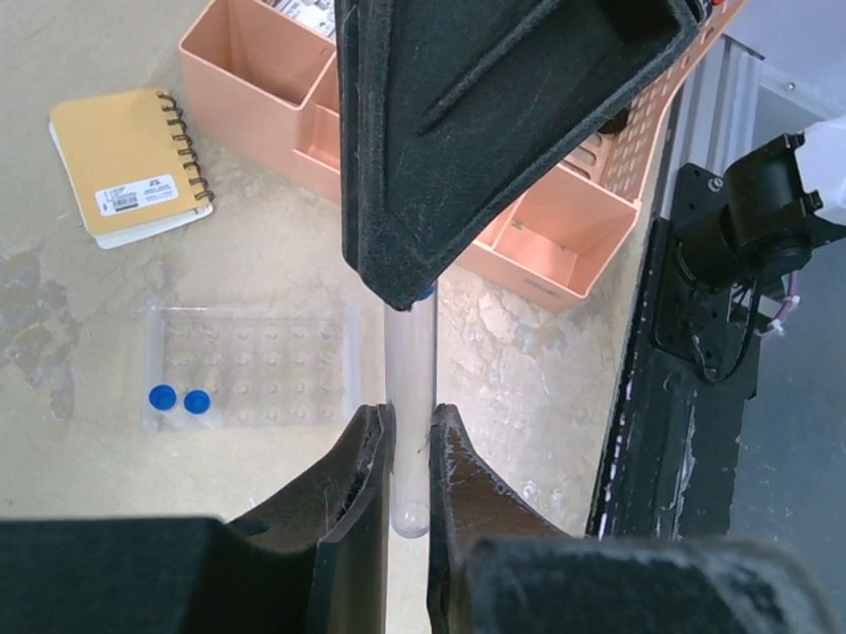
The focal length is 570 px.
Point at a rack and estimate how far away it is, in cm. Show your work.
Location: (258, 371)
Edges: (146, 369), (361, 361)
Apparent size = √((361 − 146)² + (369 − 361)²) = 215 px
True size ≈ 14.2 cm
Distance from the camera = focal length × true size ÷ apparent size = 570 × 14.2 ÷ 215 = 37.6 cm
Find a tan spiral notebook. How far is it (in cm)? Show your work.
Location: (129, 166)
Edges: (70, 183), (189, 140)
Apparent size = √((189 − 70)² + (183 − 140)²) = 127 px
True size ≈ 8.4 cm
Distance from the camera = focal length × true size ÷ apparent size = 570 × 8.4 ÷ 127 = 37.7 cm
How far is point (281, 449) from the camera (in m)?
0.384
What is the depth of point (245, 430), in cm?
38.1
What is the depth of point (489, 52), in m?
0.104
